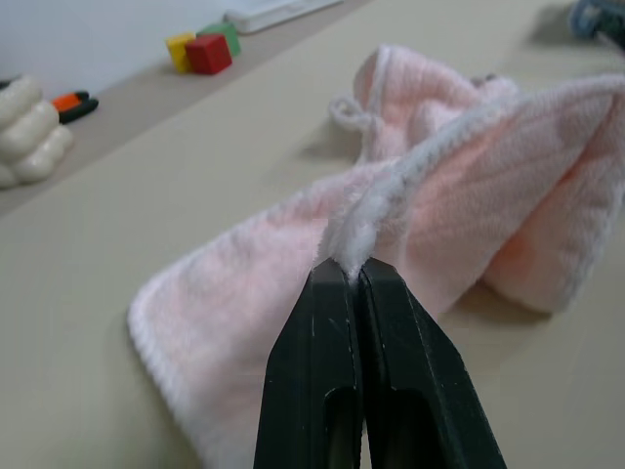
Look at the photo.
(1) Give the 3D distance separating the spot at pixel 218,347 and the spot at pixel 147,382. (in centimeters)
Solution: Straight line: 3.6 cm.
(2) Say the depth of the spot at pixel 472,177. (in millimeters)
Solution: It's roughly 139 mm from the lens.
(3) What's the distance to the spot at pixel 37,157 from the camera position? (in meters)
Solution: Depth: 0.375 m.
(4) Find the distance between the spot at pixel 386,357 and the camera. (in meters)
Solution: Depth: 0.062 m.
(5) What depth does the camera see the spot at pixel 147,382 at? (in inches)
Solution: 7.2 in or so.
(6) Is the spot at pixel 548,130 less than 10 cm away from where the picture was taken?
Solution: No
